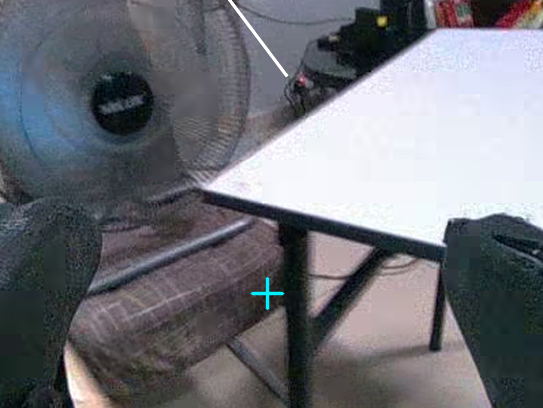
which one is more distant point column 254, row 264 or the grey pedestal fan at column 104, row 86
Point column 254, row 264
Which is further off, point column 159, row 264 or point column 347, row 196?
Point column 159, row 264
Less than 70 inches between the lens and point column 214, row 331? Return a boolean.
True
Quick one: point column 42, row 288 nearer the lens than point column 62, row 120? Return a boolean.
True
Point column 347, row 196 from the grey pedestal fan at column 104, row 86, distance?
16.7 inches
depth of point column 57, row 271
3.2 inches
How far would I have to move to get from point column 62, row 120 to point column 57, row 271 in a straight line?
28.4 inches
